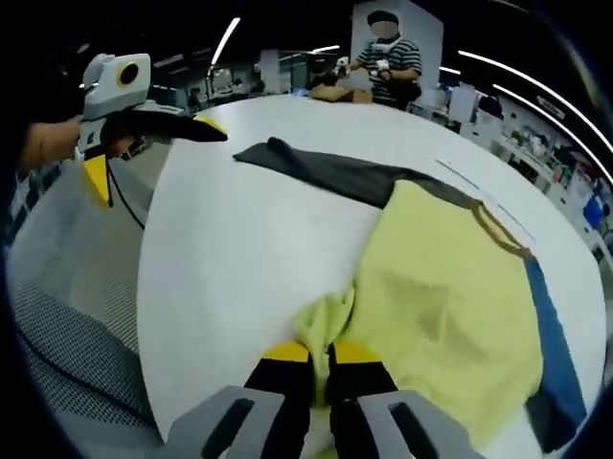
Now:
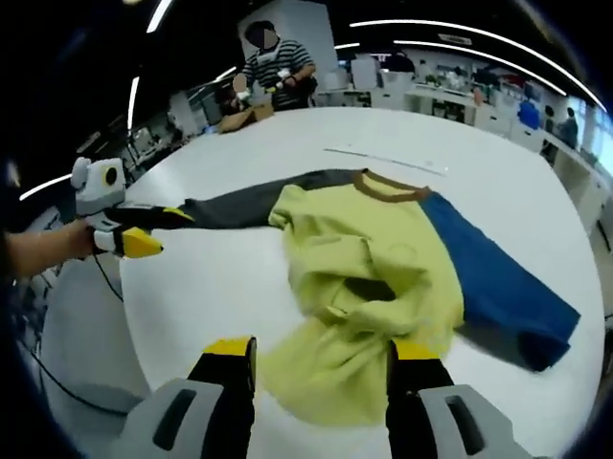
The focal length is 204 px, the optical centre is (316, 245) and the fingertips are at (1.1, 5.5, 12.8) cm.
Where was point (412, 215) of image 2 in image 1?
[517, 269]
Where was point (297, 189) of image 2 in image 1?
[417, 188]
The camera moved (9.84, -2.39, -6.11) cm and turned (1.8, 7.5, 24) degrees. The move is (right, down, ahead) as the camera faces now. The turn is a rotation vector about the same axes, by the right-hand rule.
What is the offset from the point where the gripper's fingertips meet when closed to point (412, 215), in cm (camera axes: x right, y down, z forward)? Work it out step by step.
Same point in image 1: (517, 269)
Lens distortion: too large to triangulate
Estimated depth ~ 25.3 cm
Right of the camera ~ 13.0 cm
Down from the camera ~ -4.0 cm
From the fingertips = (right, down, depth) - fingertips = (13.0, -4.0, 25.3) - (1.1, 5.5, 12.8) = (11.9, -9.5, 12.5) cm
If I closed now, would that point be between the fingertips? no
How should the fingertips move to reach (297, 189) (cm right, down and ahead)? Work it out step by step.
Same point in image 1: (417, 188)
Lens distortion: too large to triangulate
Estimated depth ~ 30.5 cm
Right of the camera ~ -3.0 cm
Down from the camera ~ -8.6 cm
From the fingertips = (right, down, depth) - fingertips = (-3.0, -8.6, 30.5) - (1.1, 5.5, 12.8) = (-4.1, -14.1, 17.7) cm
If I closed now, would that point be between the fingertips? no
